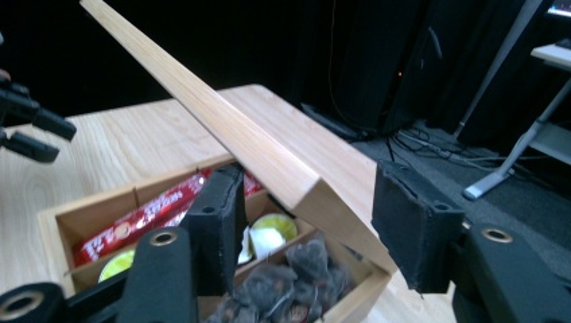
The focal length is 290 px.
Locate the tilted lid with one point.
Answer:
[222, 121]

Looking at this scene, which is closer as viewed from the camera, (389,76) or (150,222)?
(150,222)

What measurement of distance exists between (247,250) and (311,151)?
28.3cm

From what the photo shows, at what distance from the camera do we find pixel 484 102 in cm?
178.7

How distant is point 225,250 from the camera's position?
73 millimetres

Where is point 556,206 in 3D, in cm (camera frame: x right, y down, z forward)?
(146.7, 24.4, 157.1)

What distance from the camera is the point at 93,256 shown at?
0.857ft

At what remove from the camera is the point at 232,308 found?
0.772 feet

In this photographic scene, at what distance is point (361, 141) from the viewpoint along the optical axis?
1.824 meters

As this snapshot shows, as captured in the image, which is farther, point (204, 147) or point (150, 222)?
point (204, 147)

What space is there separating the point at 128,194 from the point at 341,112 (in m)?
1.598

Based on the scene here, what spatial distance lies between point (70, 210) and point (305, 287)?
0.734ft

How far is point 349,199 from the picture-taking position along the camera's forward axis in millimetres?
438

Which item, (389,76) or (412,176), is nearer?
(412,176)

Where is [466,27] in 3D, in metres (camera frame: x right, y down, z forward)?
(1.056, -0.779, 1.689)

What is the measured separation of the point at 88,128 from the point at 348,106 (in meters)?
1.465

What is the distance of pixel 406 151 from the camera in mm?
1818

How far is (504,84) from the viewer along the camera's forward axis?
5.563 feet
